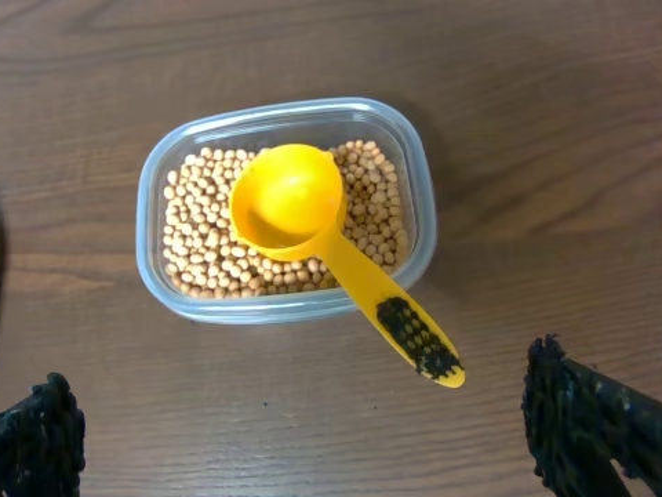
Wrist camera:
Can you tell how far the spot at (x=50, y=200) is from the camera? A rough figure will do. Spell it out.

Thirteen inches.

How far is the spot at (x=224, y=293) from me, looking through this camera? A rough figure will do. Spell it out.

Nine inches.

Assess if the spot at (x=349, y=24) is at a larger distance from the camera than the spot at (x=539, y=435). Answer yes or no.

Yes.

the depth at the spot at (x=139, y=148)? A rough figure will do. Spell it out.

Thirteen inches.

